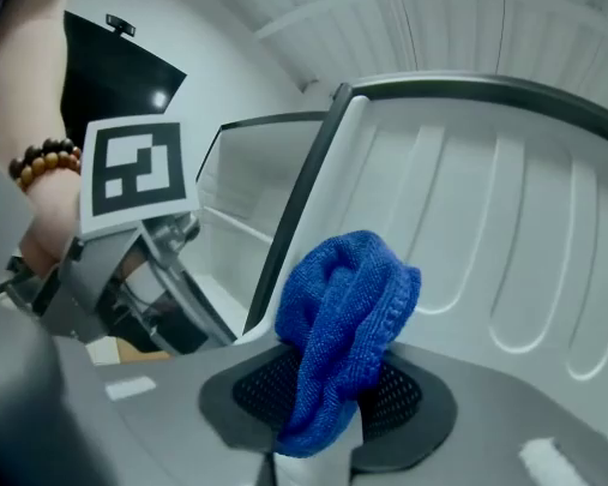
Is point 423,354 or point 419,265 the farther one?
point 419,265

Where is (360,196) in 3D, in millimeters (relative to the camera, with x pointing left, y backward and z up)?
(-45, -141, 39)

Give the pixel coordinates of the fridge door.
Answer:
(522,243)

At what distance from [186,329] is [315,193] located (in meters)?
0.13

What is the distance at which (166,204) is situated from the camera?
0.273 ft

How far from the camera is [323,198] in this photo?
14.8cm

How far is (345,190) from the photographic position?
149mm

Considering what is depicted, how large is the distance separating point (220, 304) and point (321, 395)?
431 mm

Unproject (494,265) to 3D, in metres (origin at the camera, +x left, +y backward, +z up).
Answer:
(-0.110, -0.071, -0.013)

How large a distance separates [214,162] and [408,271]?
0.52 metres

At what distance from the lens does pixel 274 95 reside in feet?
5.89

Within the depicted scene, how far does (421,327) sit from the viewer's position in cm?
9.4

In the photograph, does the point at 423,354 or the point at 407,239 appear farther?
the point at 407,239

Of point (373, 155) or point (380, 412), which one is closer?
point (380, 412)

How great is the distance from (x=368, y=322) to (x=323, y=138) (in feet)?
0.53

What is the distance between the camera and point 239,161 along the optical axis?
0.49 m

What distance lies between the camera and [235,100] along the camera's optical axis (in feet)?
5.05

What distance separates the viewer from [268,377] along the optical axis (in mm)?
71
